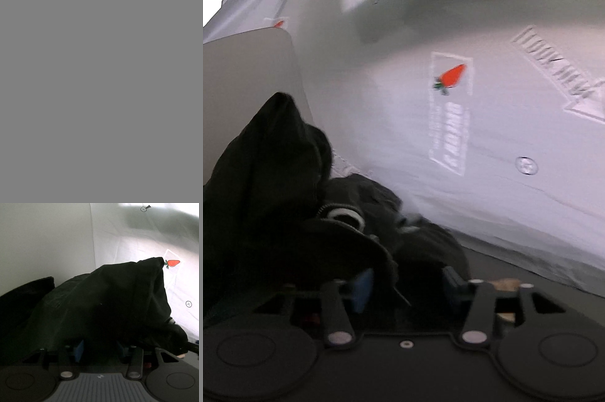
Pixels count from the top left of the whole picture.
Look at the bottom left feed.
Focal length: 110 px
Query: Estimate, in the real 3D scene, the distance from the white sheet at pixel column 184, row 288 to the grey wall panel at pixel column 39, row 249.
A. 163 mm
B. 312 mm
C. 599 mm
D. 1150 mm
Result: C.
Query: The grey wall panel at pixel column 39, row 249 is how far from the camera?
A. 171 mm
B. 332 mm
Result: B.
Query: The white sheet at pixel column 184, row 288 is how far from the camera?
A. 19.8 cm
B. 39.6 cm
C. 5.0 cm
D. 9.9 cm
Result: B.
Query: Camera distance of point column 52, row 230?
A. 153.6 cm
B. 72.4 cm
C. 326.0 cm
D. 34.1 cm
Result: D.
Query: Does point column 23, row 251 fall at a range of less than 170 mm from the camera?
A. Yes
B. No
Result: B.
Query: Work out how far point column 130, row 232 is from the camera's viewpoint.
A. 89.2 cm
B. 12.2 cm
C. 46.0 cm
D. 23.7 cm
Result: C.
